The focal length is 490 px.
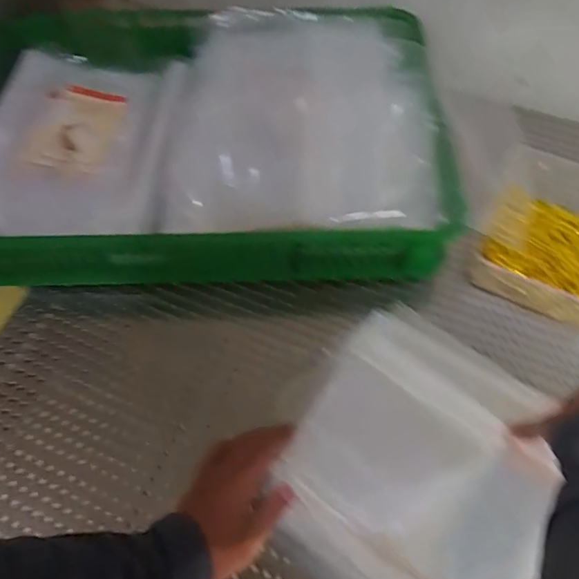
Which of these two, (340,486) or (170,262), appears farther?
(170,262)

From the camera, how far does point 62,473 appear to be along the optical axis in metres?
0.500

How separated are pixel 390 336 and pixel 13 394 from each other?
1.350ft

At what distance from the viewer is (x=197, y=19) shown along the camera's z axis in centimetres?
66.9

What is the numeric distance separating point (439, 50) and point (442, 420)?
48.5 cm

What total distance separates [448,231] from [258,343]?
0.257m

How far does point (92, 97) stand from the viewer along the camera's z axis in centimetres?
65.6

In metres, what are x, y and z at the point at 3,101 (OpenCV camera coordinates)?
(-0.383, -0.252, 0.650)

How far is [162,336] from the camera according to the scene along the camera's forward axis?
1.908 feet

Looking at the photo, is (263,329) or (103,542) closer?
(103,542)

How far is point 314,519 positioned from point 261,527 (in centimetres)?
4.8

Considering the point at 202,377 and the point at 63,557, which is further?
the point at 202,377

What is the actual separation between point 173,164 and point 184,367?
262mm

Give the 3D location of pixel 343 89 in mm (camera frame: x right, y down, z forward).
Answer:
(69, -260, 631)

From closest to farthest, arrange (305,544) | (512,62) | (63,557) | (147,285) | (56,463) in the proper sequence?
(63,557) < (305,544) < (56,463) < (147,285) < (512,62)

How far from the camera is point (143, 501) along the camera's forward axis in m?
0.486

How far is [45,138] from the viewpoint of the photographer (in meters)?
0.620

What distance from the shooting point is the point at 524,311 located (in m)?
0.582

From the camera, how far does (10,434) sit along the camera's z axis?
0.510 meters

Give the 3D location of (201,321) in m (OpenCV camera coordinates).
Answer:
(-0.107, 0.039, 0.595)

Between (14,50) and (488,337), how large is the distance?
69.1 centimetres

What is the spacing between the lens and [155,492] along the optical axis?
1.606 feet

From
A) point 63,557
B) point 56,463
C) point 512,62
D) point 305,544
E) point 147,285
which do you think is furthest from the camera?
point 512,62
